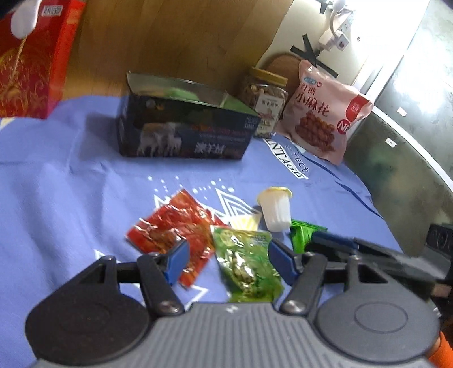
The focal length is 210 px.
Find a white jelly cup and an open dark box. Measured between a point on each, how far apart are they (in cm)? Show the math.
White jelly cup: pixel (275, 209), depth ≈ 24.4 cm
Open dark box: pixel (183, 133), depth ≈ 26.0 cm
Offset across the image ≈ 14.9 cm
Depth offset = 26.0 - 24.4 = 1.6 cm
Distance = √(offset across the image² + depth offset²) = √(14.9² + 1.6²) = 15.0 cm
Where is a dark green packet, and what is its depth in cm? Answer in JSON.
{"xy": [304, 235], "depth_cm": 24.8}
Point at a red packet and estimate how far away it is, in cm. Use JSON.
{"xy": [175, 226], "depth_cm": 18.7}
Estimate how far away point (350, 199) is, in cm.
44.9
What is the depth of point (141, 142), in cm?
23.6
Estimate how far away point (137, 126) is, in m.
0.219
